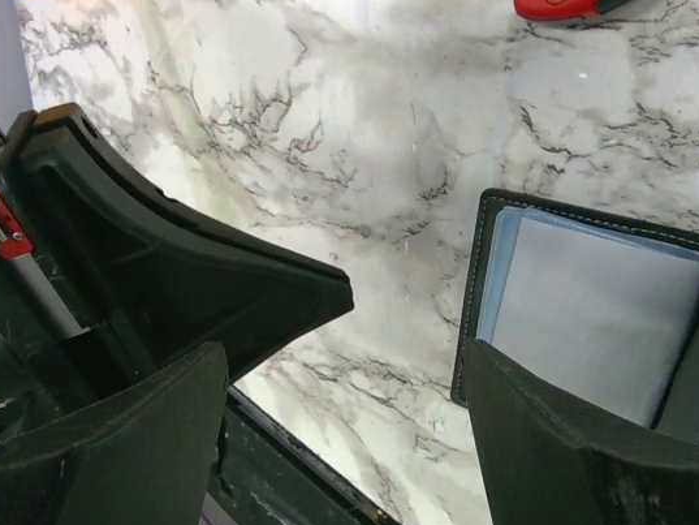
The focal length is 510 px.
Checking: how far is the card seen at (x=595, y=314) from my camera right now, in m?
0.173 m, roughly.
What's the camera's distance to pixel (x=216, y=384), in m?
I'd say 0.138 m.
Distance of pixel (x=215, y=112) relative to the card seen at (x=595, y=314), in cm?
Roughly 25.0 cm.
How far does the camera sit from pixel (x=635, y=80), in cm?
About 16.1 cm from the camera.
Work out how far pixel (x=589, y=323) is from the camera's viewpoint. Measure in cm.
Its depth is about 17.6 cm.
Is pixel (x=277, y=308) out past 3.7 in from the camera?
Yes
